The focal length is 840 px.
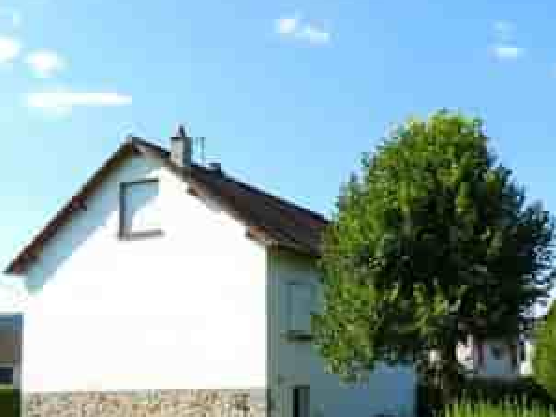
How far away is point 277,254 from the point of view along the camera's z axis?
19435 mm

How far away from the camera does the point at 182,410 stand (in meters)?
19.5

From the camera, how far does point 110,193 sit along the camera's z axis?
2149 centimetres

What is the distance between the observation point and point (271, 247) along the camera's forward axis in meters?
18.9

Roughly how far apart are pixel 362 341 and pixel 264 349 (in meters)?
2.63

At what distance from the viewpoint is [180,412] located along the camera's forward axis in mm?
19493

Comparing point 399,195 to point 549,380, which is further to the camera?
point 549,380

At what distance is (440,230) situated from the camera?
17.1m

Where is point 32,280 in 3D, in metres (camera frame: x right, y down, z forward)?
(-6.26, 1.91, 22.52)

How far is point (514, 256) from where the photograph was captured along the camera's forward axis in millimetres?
16966

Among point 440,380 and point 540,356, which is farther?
point 540,356

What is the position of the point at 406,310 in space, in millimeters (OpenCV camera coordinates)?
(2619, 2068, 16747)

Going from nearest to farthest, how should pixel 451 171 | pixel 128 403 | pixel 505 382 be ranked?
1. pixel 451 171
2. pixel 128 403
3. pixel 505 382

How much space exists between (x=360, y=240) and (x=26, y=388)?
33.2ft

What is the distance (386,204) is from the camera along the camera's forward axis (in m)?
17.2

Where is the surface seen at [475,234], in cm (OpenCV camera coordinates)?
(405, 52, 1688)

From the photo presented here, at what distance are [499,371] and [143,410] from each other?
25.1m

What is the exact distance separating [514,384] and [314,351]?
8349 mm

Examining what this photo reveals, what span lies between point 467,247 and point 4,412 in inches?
665

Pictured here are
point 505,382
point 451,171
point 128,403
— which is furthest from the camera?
point 505,382

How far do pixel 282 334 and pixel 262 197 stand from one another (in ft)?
22.3

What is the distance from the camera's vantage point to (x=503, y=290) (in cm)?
1686

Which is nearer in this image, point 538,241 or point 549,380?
point 538,241
